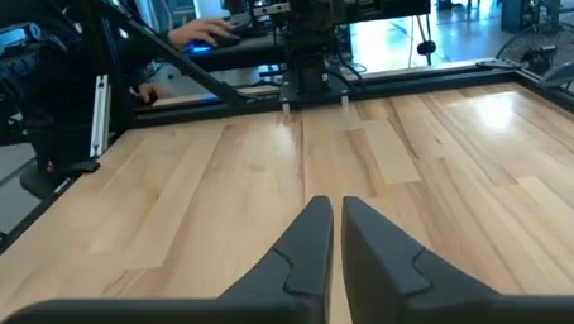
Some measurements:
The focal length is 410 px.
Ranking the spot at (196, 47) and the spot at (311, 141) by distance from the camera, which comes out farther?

the spot at (196, 47)

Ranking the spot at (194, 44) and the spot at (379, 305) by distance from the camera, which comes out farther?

the spot at (194, 44)

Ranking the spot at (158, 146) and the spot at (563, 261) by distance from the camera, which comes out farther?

the spot at (158, 146)

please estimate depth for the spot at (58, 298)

37.8cm

